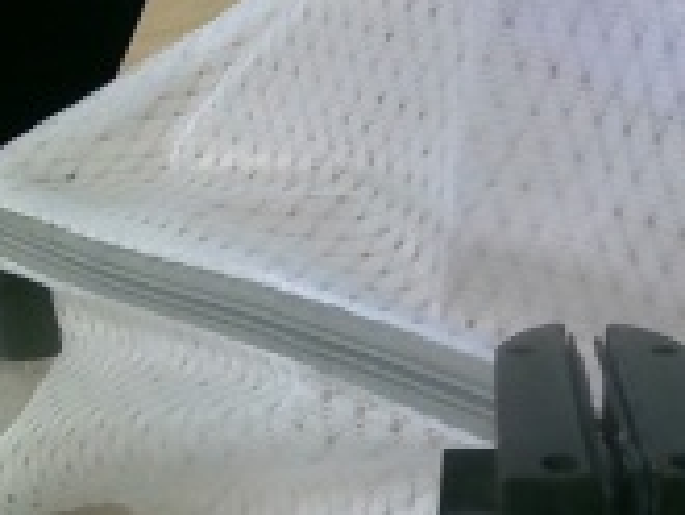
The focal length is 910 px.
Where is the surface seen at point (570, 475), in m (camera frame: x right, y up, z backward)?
(0.019, -0.018, -0.071)

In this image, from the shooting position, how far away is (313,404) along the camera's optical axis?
0.17 metres

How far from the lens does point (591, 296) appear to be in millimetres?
159

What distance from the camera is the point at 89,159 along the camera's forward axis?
0.23 meters

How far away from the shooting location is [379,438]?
0.512 ft

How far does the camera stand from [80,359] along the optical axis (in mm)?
216

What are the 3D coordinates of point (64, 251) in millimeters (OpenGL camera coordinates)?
(-58, 1, -207)

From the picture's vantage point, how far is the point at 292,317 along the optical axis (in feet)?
0.54

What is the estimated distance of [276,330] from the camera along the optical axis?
6.61 inches

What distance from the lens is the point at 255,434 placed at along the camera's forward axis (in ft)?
0.59

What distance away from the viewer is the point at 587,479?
0.234ft

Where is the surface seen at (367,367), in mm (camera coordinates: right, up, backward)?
(4, -18, -148)
